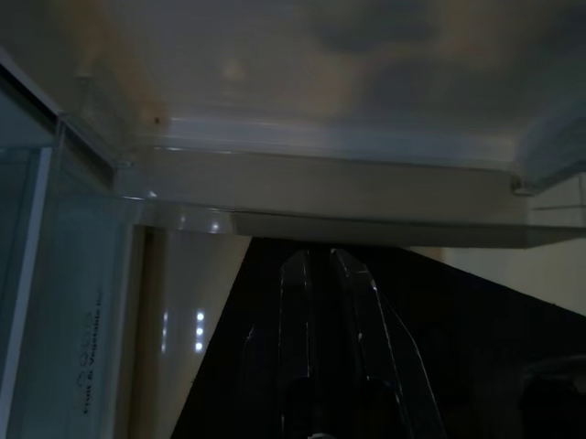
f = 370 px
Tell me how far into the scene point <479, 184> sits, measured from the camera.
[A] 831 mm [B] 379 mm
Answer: [B] 379 mm
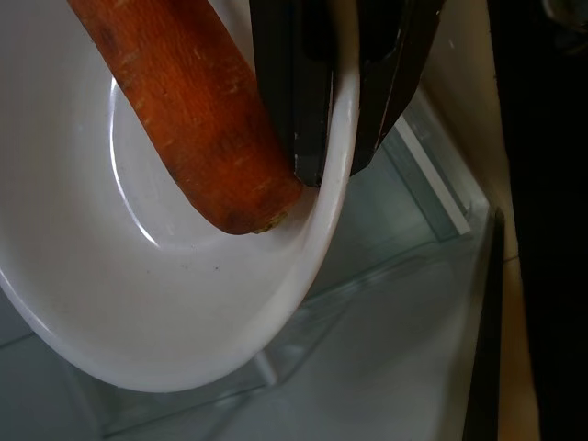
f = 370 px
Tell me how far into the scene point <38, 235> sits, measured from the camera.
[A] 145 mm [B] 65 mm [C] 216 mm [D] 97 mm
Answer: [A] 145 mm
